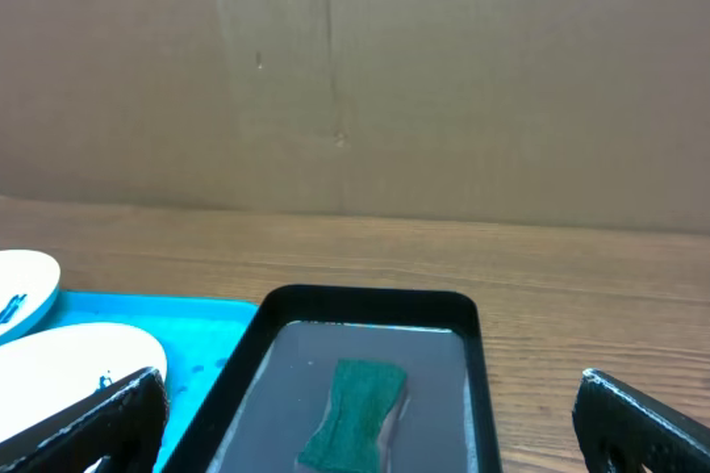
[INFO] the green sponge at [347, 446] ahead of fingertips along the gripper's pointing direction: 11.3 cm.
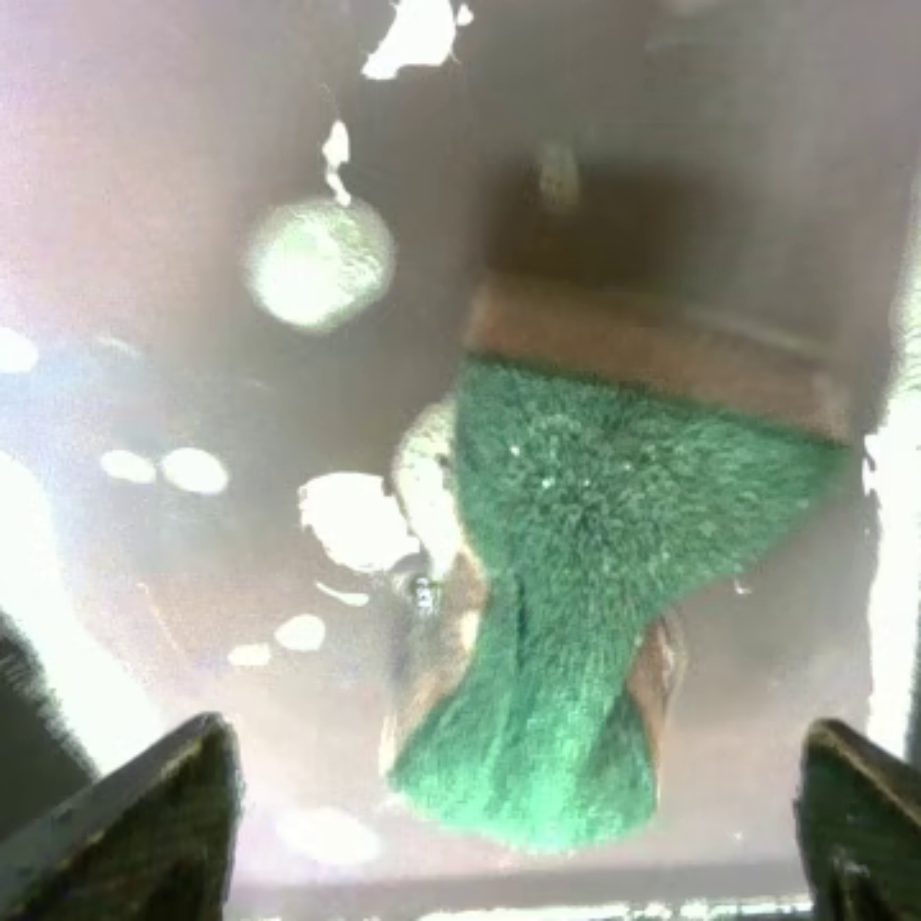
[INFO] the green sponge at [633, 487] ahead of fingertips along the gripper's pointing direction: 3.5 cm.
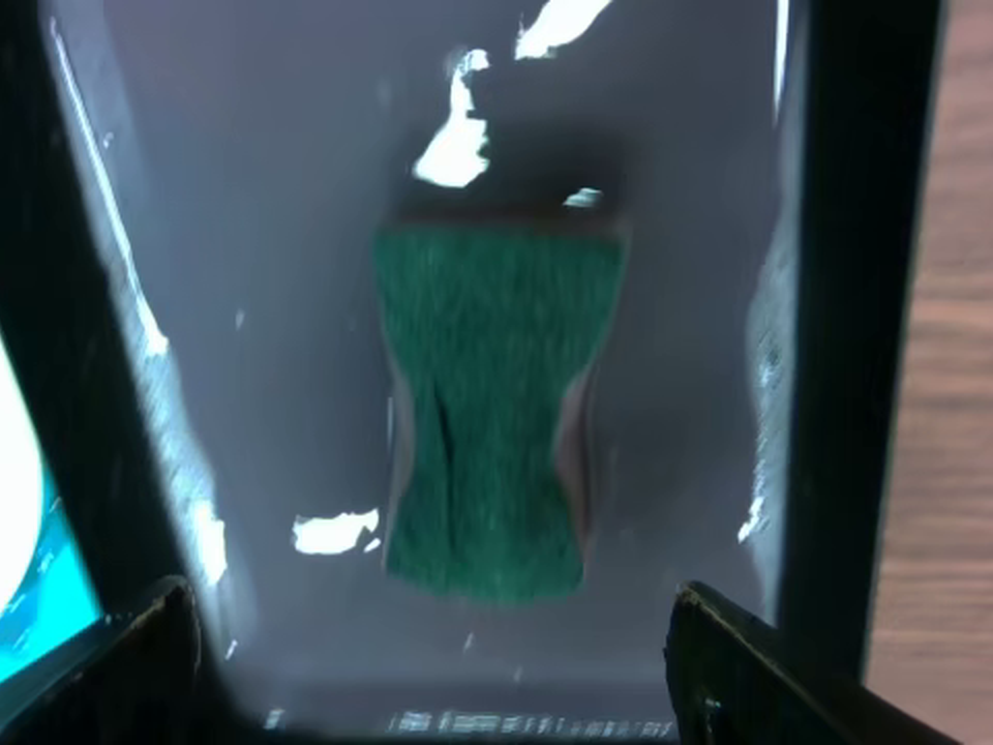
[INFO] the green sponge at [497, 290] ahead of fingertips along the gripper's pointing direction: 6.2 cm.
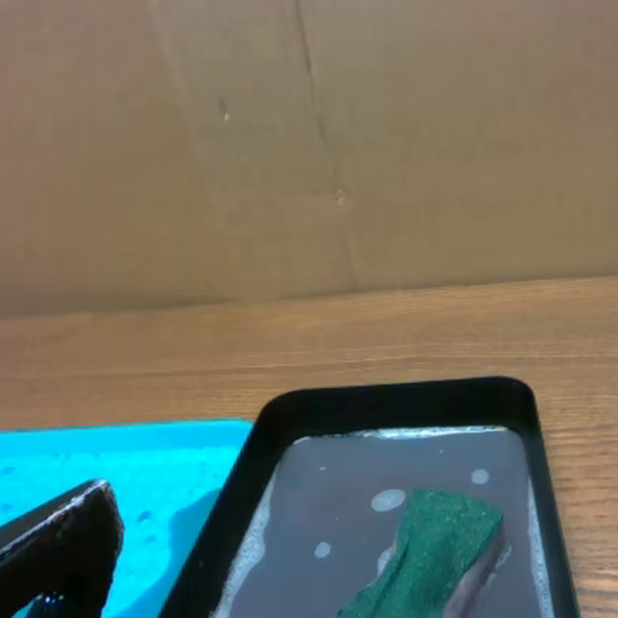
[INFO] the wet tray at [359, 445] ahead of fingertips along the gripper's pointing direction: 24.9 cm.
